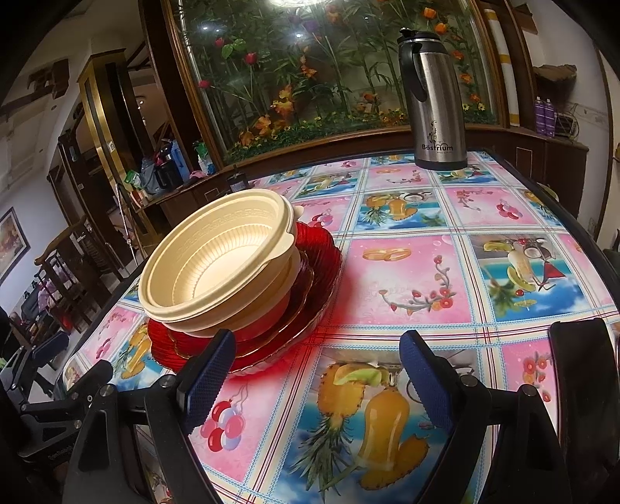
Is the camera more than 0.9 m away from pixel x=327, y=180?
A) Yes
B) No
B
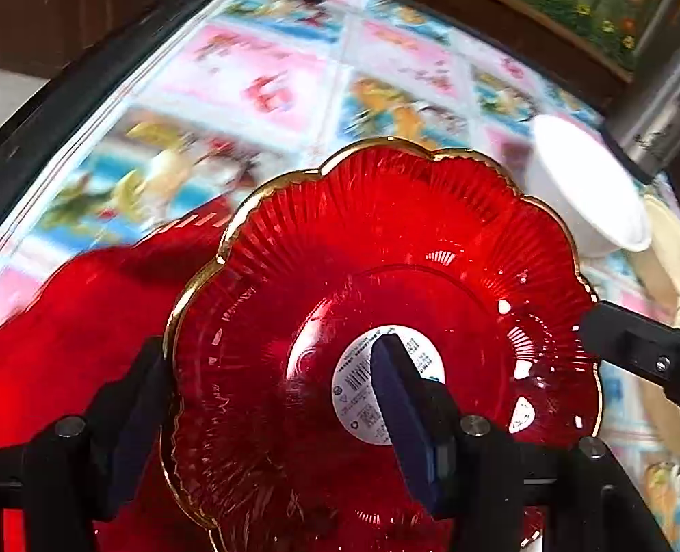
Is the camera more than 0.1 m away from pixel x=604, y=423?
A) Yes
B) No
A
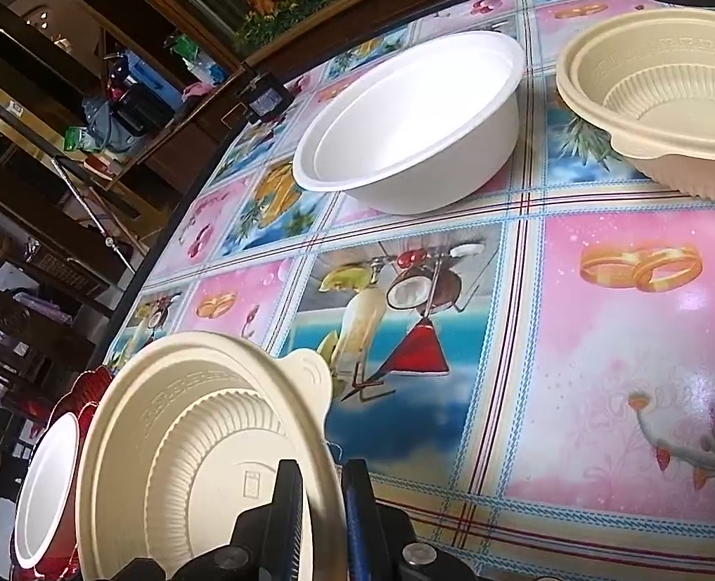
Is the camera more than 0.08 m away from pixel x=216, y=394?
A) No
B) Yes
B
